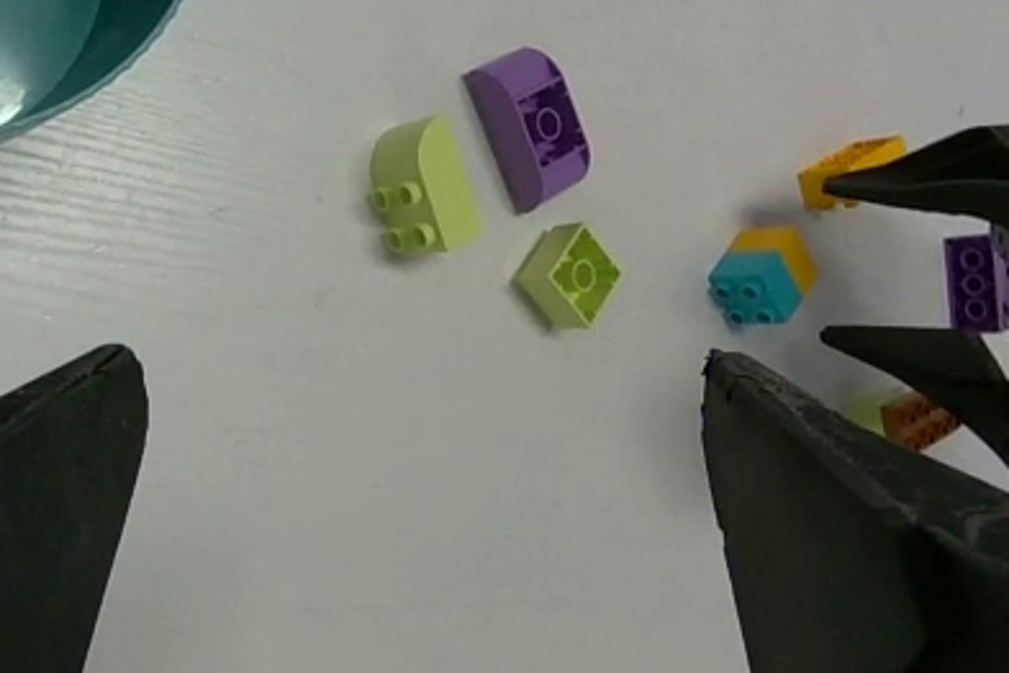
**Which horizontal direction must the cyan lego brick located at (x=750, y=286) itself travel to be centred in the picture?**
Left.

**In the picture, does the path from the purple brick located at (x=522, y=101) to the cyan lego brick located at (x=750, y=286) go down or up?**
Down.

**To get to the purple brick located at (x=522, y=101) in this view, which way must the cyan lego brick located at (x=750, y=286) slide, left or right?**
Left.

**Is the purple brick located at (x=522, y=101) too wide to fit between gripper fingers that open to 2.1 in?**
No.

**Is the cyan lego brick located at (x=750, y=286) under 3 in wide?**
Yes.

